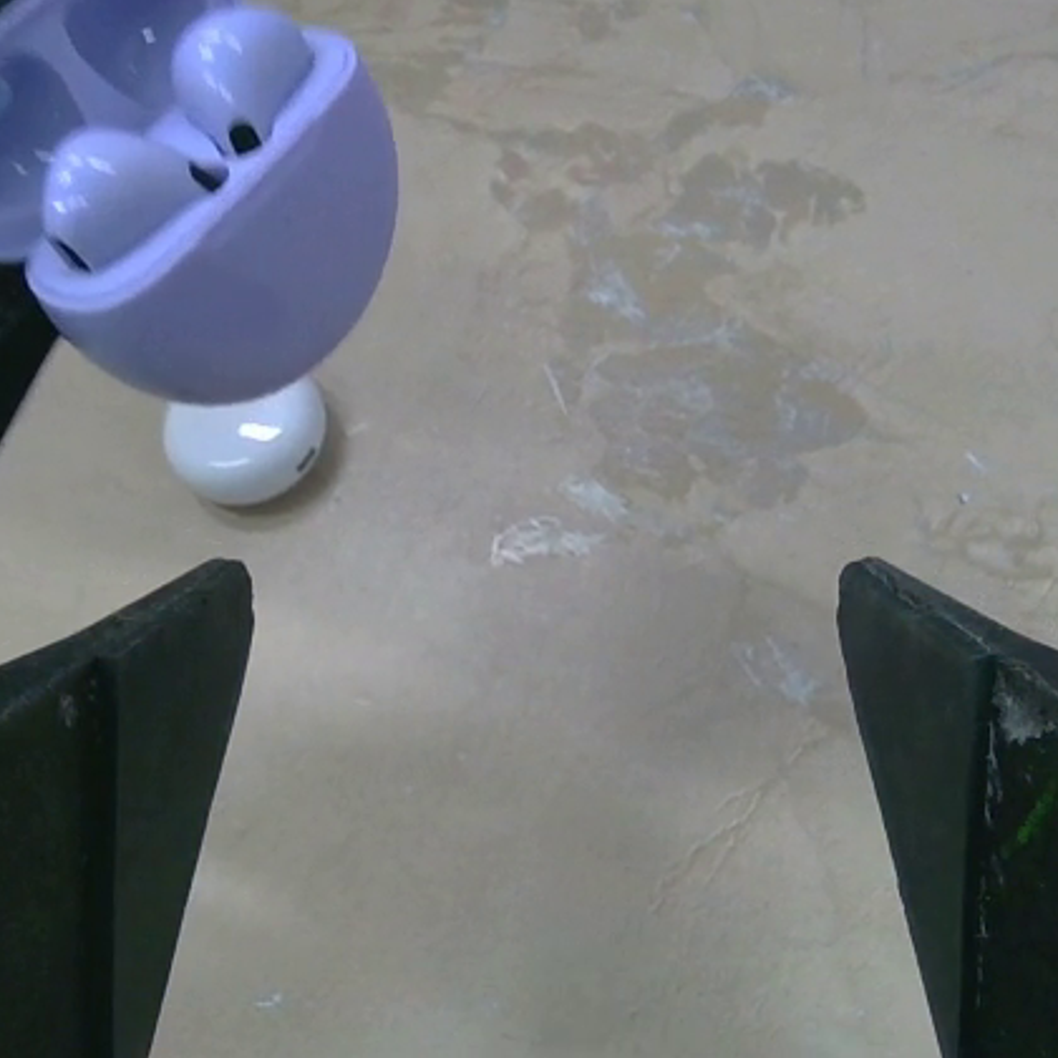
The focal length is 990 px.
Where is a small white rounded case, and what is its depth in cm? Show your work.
Pixel: (245, 447)
Endpoints: (169, 463), (325, 433)
Size in the image = sqrt((325 - 169)^2 + (463 - 433)^2) = 159 px
Real size: about 4.7 cm
Distance from the camera = focal length * real size / size in the image = 990 * 4.7 / 159 = 29.3 cm
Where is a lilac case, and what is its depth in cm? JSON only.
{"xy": [235, 238], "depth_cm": 10.9}
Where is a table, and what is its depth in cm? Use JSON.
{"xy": [862, 238], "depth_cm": 31.9}
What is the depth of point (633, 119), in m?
0.36
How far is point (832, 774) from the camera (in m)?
0.25
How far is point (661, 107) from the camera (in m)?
0.36
